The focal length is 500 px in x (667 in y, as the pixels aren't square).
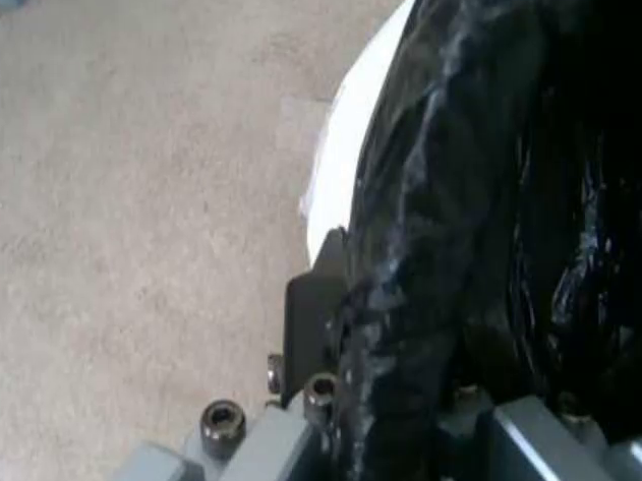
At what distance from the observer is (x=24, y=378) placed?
465 mm

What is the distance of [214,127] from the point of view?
0.52 m

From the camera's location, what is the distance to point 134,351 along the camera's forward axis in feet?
1.49

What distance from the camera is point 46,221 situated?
20.36 inches

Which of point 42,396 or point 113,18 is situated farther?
point 113,18

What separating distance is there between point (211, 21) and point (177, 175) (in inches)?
5.72

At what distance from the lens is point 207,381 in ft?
1.42

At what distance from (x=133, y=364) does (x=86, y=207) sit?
0.15 metres

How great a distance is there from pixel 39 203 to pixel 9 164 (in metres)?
0.07

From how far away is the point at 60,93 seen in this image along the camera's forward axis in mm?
568

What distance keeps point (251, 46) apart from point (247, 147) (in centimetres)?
9.4

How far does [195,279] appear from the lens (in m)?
0.47

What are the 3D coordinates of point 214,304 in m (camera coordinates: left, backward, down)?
(0.099, -0.457, 0.045)

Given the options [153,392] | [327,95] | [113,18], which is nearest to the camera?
[153,392]

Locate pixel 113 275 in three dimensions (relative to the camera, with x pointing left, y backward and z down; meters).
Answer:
(0.207, -0.483, 0.026)

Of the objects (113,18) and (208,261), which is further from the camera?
(113,18)

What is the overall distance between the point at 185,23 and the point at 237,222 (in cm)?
20.5

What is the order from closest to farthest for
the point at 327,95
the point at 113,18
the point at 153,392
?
the point at 153,392
the point at 327,95
the point at 113,18

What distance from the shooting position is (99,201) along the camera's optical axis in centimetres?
51.2

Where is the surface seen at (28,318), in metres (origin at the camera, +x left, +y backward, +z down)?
(0.297, -0.485, 0.060)

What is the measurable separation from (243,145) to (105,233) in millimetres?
158

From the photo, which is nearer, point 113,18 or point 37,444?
point 37,444

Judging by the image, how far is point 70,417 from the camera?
446mm
